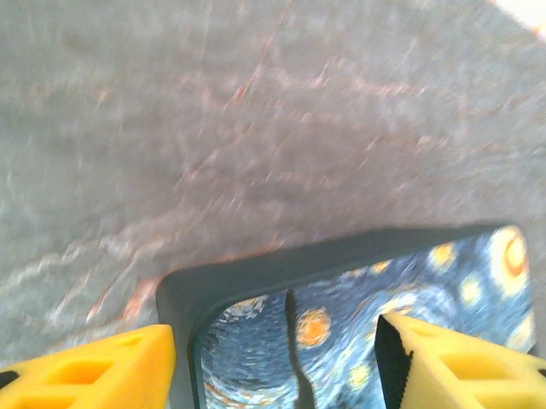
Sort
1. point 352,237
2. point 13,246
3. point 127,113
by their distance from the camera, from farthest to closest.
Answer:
point 352,237 > point 127,113 > point 13,246

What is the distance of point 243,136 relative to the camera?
185mm

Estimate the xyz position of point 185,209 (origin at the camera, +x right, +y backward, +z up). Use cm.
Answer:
(-4.3, -16.8, -0.2)

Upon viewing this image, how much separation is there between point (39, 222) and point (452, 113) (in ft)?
0.938

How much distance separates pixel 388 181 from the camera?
0.234 metres

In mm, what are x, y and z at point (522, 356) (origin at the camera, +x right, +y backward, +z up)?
(50, -67, -30)

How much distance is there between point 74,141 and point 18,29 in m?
0.049

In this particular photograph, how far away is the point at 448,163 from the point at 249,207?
0.570 feet

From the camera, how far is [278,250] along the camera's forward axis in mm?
192

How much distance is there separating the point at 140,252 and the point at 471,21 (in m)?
0.319

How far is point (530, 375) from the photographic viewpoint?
6.1 centimetres

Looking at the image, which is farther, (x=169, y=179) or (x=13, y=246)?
(x=169, y=179)

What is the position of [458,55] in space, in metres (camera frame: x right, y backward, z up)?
(0.151, -0.278, 0.122)

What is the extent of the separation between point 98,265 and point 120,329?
0.031m

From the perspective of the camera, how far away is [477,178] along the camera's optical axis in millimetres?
283

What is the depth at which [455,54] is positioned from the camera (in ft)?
0.908

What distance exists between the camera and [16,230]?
5.33 inches

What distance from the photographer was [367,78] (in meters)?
0.230

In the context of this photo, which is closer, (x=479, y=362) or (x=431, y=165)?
(x=479, y=362)

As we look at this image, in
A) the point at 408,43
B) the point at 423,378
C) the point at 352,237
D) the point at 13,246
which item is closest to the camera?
the point at 423,378

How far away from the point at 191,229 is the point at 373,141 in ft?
0.446

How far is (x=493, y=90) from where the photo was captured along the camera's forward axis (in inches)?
11.84

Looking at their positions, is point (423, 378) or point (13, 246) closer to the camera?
point (423, 378)
